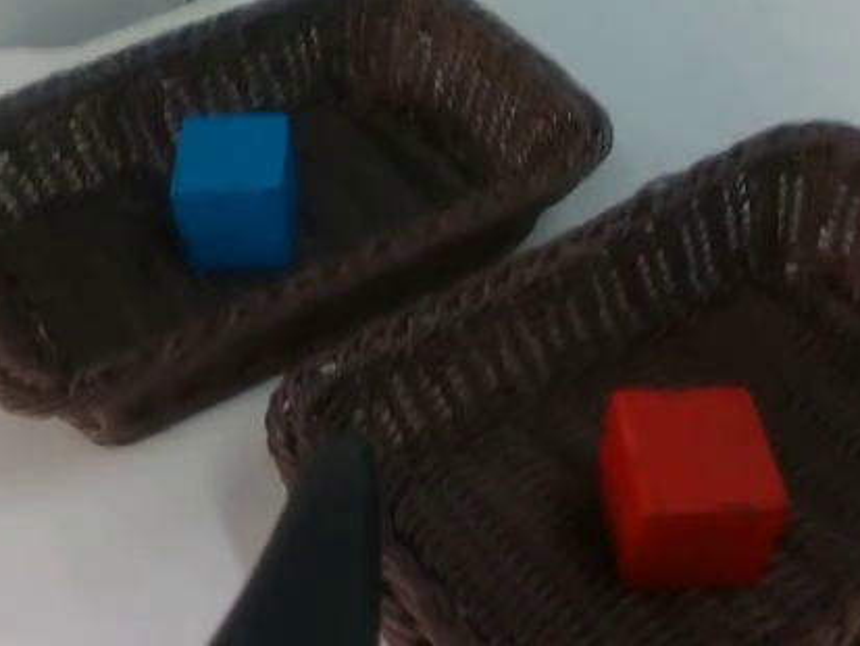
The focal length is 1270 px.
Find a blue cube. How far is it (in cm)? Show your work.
Pixel: (236, 188)
Edges: (233, 113), (233, 274)
Apparent size = 274 - 113 = 161 px
Physical size: about 7.3 cm
Distance from the camera = focal length * physical size / apparent size = 1270 * 7.3 / 161 = 57.6 cm
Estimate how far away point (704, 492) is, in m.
0.427
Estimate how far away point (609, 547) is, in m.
0.472
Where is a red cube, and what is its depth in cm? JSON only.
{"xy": [690, 486], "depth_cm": 42.9}
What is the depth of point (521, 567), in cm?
46.8
